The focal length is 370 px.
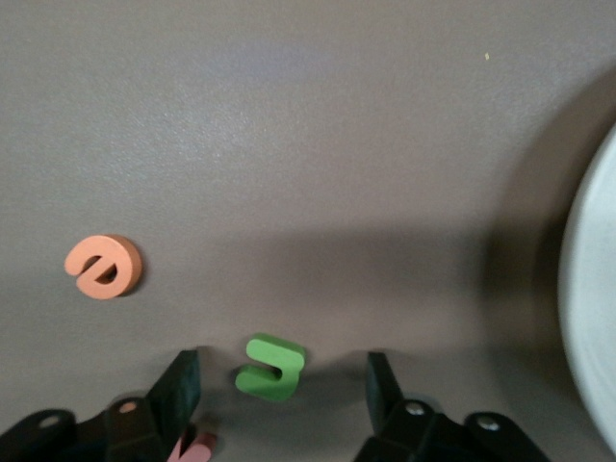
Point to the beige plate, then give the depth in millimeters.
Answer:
(594,318), 135 millimeters

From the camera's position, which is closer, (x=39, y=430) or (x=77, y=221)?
(x=39, y=430)

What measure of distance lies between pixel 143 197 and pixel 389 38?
0.381ft

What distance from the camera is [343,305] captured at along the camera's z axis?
153 millimetres

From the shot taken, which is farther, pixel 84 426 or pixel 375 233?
pixel 375 233

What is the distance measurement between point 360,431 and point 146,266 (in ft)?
0.372

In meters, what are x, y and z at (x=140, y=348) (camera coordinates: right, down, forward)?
(-0.072, 0.049, 0.156)

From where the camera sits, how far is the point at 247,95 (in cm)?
14.7

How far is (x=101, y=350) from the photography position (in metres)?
0.157

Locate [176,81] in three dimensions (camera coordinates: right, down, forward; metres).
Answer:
(-0.053, -0.060, 0.147)

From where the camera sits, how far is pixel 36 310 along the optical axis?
15.6cm

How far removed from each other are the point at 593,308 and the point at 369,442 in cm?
10.2

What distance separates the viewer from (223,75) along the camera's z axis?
14.6 centimetres

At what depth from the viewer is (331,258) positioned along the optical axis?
0.151 metres

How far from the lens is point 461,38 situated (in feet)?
0.468

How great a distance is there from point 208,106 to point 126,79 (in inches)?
1.37

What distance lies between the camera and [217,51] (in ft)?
0.478
